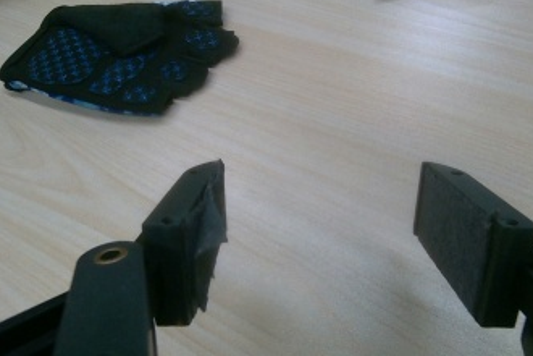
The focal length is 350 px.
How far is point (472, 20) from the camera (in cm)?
18.7
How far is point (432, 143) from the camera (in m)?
0.147
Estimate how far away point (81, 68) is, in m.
0.191
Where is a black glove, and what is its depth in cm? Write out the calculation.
Location: (120, 57)
Opposite edges: (1, 65), (229, 54)
Apparent span = √((229 − 1)² + (65 − 54)²) = 228 px
Real span ≈ 13.1 cm
Depth = focal length × real span ÷ apparent span = 350 × 13.1 ÷ 228 = 20.1 cm
